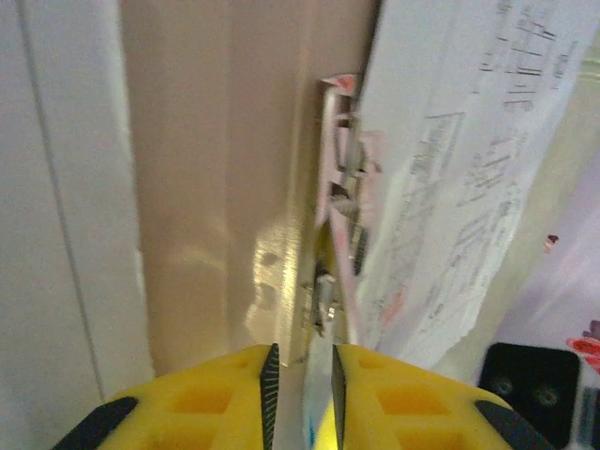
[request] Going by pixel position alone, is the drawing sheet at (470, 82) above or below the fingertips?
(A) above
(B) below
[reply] A
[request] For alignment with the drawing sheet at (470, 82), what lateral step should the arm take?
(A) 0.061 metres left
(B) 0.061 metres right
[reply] B
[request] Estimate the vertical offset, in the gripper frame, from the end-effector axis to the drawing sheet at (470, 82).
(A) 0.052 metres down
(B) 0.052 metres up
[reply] B
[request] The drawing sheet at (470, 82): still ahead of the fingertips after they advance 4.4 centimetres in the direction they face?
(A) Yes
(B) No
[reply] A
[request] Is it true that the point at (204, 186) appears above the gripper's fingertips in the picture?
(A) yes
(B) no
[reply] A
